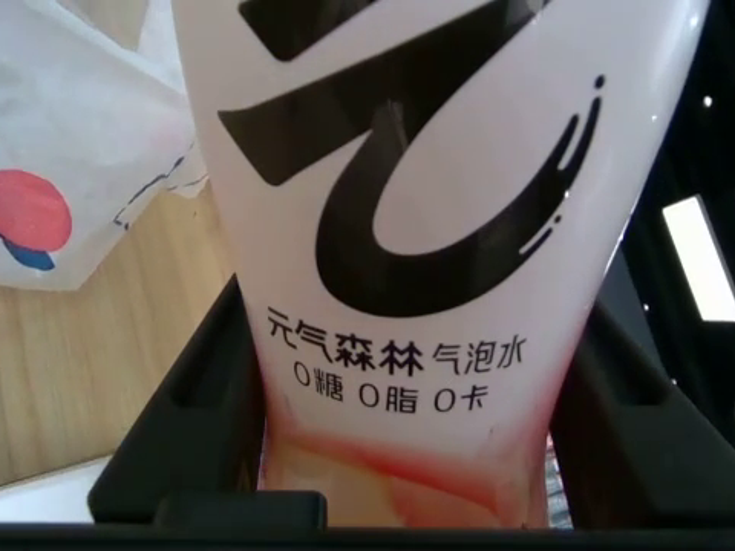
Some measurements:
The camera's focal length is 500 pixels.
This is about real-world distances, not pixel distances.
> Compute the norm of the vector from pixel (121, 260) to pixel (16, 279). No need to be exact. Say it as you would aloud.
Eleven centimetres.
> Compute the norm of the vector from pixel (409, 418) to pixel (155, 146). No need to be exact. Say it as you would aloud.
Fourteen centimetres.
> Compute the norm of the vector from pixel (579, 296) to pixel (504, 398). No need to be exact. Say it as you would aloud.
Two centimetres.
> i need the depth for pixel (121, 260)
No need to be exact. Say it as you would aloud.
Twenty-six centimetres.
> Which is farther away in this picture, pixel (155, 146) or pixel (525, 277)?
Pixel (155, 146).
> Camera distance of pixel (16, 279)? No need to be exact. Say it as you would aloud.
Fifteen centimetres.
